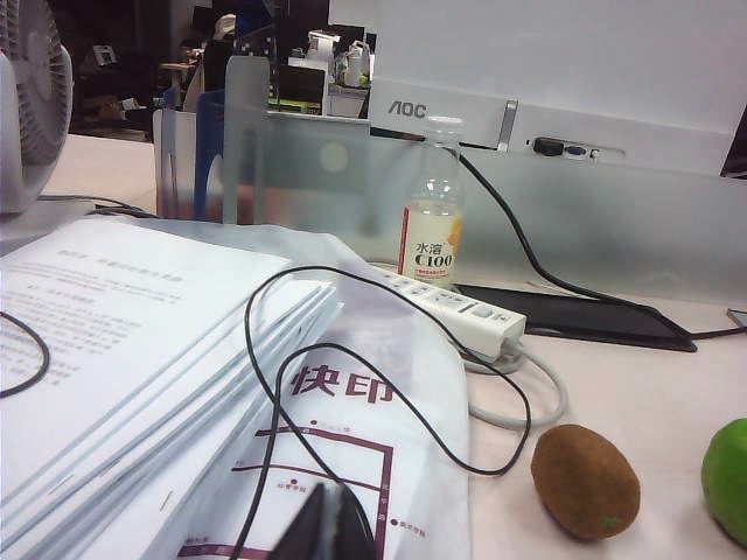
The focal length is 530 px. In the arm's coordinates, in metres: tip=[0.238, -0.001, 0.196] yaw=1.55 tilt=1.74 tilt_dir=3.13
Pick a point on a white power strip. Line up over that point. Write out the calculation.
White power strip: at (481, 326)
Where the gripper would land: below the picture
Offset right in the picture ≈ 0.104 m
Offset up in the picture ≈ 0.358 m
Picture right, in the arm's axes = (cos(yaw), sin(yaw)) = (cos(1.55), sin(1.55)) = (0.021, 1.000)
Picture up, in the arm's axes = (-sin(yaw), cos(yaw)) = (-1.000, 0.021)
Move = offset right · picture right + offset up · picture up = 0.104 · (0.021, 1.000) + 0.358 · (-1.000, 0.021) = (-0.356, 0.112) m
New position = tip + move = (0.238, -0.001) + (-0.356, 0.112) = (-0.118, 0.111) m
Distance to move = √((-0.356)² + 0.112²) = 0.373 m
Lined up before moving (within 0.02 m)? 0.373 ≥ 0.02, so no
